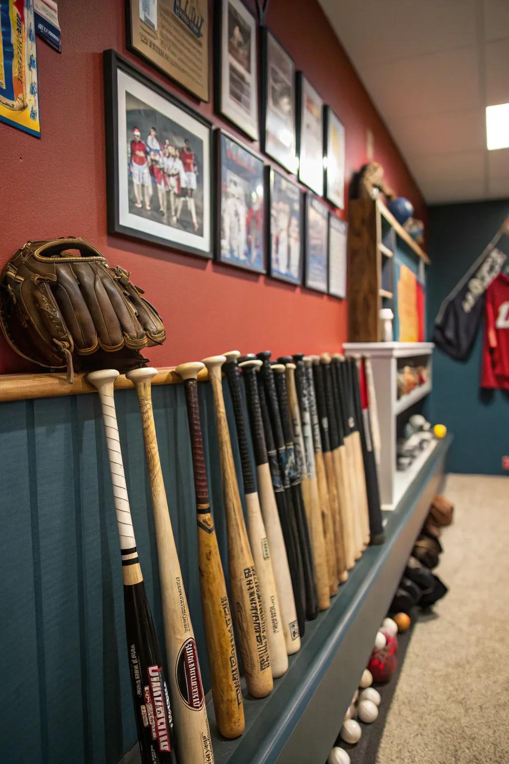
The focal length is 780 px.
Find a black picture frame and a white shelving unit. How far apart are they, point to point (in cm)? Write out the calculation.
Black picture frame: pixel (123, 182), depth ≈ 177.2 cm
White shelving unit: pixel (393, 410), depth ≈ 338.2 cm
Difference in the image plane ≈ 107.4 cm
Depth difference = 338.2 - 177.2 = 161.0 cm
Distance = √(difference in the image plane² + depth difference²) = √(107.4² + 161.0²) = 193.5 cm
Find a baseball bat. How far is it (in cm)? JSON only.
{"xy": [212, 578], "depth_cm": 168.9}
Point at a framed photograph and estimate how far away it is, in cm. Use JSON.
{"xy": [155, 162], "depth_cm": 188.0}
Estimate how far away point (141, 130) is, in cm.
183.1
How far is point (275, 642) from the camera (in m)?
1.873
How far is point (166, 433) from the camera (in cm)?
177.1
